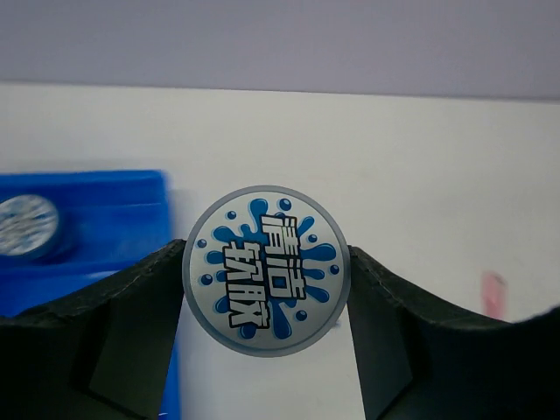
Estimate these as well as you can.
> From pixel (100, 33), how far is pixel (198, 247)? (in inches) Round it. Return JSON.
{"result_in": 15}
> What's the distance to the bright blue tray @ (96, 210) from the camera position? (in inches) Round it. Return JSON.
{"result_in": 16}
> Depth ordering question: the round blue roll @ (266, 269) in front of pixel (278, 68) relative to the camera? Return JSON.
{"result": true}
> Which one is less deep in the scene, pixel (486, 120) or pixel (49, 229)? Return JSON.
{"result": "pixel (49, 229)"}
